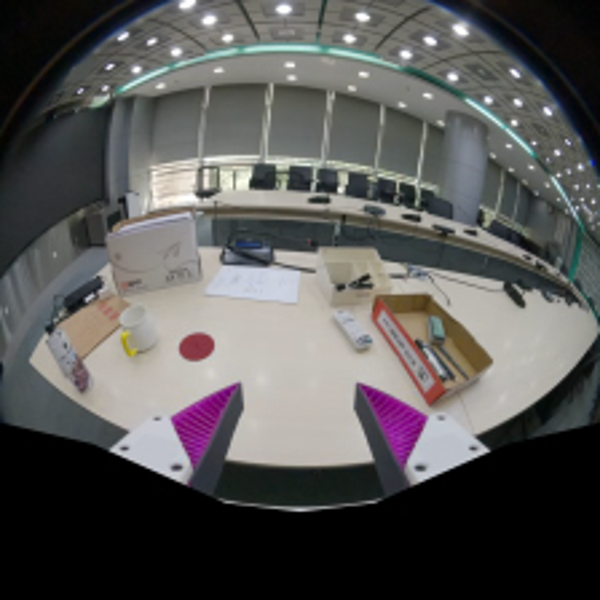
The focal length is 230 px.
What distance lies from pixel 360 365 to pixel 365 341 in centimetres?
6.5

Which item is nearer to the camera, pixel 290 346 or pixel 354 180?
pixel 290 346

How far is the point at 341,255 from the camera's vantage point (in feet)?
2.579

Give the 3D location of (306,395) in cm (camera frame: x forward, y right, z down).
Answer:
(44.0, 1.0, 19.2)

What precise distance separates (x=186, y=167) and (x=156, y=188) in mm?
867

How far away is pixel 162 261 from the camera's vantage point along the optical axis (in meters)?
0.641

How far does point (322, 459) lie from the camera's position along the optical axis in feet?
1.067

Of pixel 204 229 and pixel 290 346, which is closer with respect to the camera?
pixel 290 346

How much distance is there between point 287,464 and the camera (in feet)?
1.024

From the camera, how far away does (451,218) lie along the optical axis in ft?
9.636

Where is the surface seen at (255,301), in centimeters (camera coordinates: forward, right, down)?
(68.8, -13.6, 0.8)

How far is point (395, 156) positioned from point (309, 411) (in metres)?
6.271

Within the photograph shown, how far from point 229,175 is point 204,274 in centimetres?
471.6

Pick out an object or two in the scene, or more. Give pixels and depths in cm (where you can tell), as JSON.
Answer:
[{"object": "small red disc", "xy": [196, 346], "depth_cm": 51.1}, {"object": "red tray", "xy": [421, 349]}, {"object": "cardboard box", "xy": [352, 269], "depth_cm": 76.7}, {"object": "broad cream-coloured table", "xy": [282, 376], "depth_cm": 47.3}, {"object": "white box", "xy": [154, 255], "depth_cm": 61.6}, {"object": "wooden block", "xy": [92, 325]}]

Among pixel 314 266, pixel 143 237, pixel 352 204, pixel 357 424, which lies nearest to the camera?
pixel 357 424

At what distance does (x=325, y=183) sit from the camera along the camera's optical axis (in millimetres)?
4742

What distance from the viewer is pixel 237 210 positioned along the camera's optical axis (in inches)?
75.16

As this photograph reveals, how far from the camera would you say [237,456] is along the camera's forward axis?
1.026ft
